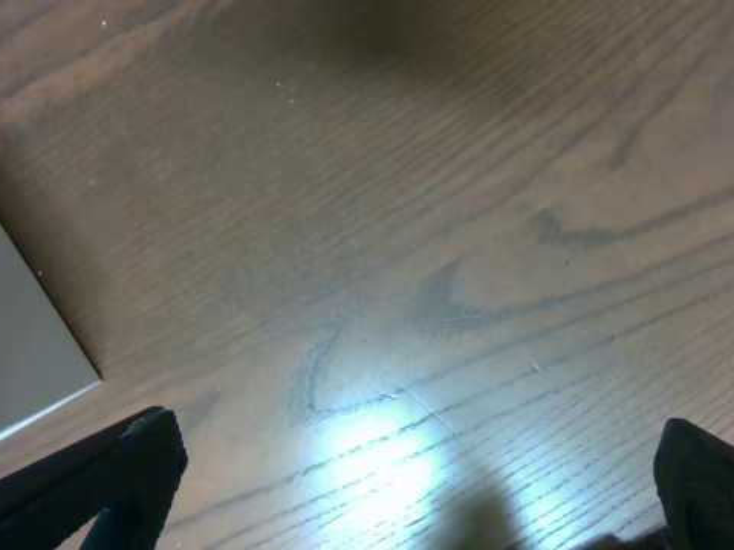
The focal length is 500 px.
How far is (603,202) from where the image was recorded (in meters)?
0.259

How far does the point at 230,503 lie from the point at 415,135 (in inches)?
9.44

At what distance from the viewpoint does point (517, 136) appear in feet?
0.854

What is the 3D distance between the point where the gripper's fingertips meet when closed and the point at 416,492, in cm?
21.7

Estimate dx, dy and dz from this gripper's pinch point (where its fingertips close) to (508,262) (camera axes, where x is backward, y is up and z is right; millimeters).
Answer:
(-174, 42, 70)

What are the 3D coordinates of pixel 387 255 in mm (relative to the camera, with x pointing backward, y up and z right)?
(-276, 11, 12)

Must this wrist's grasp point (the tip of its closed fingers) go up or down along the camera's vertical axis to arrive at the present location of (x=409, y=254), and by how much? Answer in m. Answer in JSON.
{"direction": "up", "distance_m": 0.046}

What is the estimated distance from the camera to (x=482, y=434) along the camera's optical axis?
0.922 ft

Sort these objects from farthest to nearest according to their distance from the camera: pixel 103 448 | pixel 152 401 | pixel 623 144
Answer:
pixel 152 401
pixel 623 144
pixel 103 448

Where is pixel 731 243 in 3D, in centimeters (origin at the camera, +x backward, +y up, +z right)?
(-25.3, 1.7, 20.0)

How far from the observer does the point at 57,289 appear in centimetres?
29.8

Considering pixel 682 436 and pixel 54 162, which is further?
pixel 54 162

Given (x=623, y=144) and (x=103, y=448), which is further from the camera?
(x=623, y=144)

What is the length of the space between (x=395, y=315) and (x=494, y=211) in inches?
3.13

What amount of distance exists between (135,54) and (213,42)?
0.143 feet

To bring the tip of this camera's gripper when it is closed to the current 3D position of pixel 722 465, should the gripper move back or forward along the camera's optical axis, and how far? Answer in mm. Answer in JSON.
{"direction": "back", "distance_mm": 24}

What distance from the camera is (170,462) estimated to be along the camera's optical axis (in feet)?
0.317

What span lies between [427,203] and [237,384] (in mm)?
150

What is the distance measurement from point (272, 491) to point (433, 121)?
0.761 ft

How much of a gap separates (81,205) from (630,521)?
0.364 metres

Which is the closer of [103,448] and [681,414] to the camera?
[103,448]

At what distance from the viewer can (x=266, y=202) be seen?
280mm

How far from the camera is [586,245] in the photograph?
262 millimetres

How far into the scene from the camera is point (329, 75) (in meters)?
0.268

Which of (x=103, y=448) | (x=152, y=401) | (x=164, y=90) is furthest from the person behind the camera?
(x=152, y=401)

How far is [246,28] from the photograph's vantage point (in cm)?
27.0

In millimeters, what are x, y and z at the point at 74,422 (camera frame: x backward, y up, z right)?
(-307, -87, -171)
